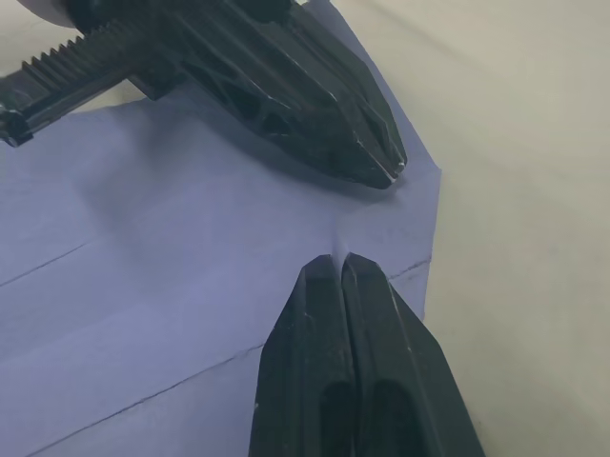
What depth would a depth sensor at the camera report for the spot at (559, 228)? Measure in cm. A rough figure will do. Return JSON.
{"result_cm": 11}

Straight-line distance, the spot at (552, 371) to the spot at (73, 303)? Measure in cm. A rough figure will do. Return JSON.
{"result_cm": 12}

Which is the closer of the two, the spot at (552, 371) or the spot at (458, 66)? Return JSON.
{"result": "spot at (552, 371)"}

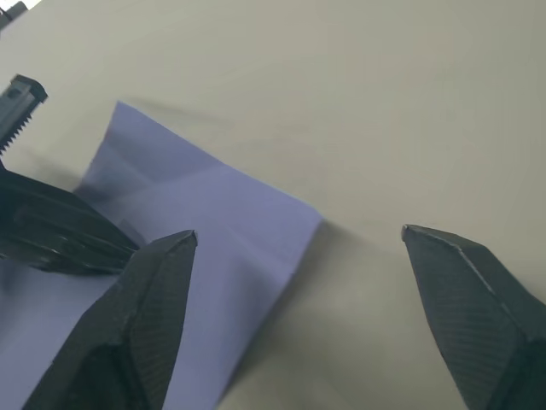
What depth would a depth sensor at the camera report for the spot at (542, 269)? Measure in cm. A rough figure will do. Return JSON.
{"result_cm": 10}

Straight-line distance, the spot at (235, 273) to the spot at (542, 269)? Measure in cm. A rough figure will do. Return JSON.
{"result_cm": 10}

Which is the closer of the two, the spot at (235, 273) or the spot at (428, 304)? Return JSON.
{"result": "spot at (428, 304)"}

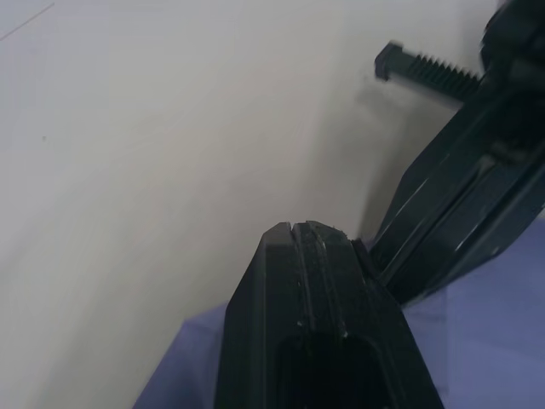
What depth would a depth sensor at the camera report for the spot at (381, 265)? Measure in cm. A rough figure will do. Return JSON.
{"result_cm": 8}

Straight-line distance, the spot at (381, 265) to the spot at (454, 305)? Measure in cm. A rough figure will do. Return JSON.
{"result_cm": 3}

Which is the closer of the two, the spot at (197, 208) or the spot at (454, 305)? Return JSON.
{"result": "spot at (454, 305)"}

